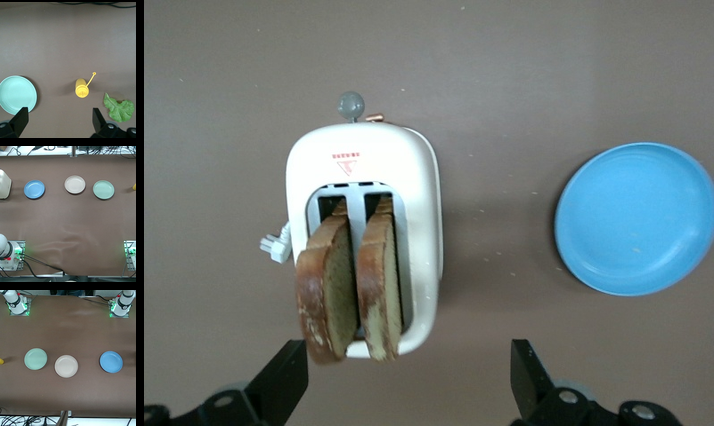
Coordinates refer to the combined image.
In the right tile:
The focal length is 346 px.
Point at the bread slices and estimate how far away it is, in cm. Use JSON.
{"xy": [346, 287], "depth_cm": 30.0}
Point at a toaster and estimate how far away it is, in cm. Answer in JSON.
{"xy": [415, 213], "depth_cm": 30.4}
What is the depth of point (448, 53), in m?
0.425
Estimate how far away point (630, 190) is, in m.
0.438
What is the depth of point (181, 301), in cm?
50.6
